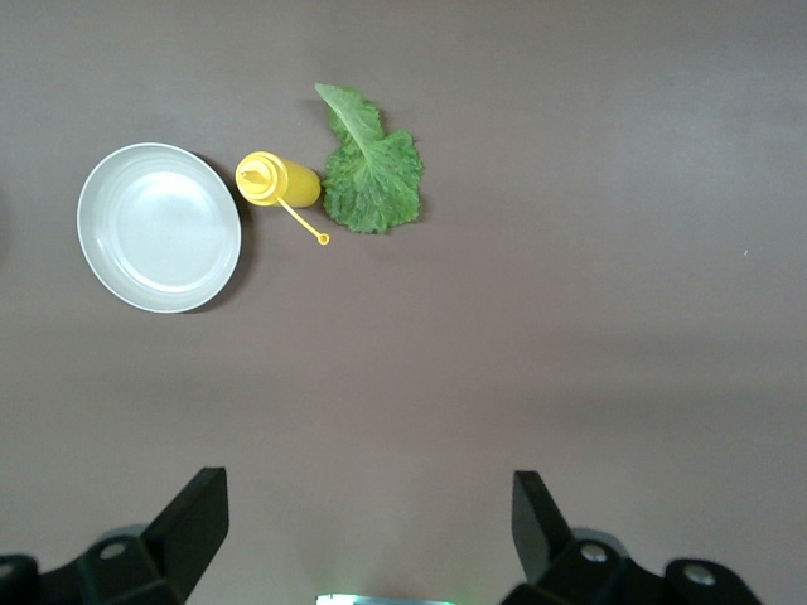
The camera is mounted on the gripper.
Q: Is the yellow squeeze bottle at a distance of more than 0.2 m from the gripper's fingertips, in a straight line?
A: yes
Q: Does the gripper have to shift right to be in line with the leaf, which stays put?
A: no
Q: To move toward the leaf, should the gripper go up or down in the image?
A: up
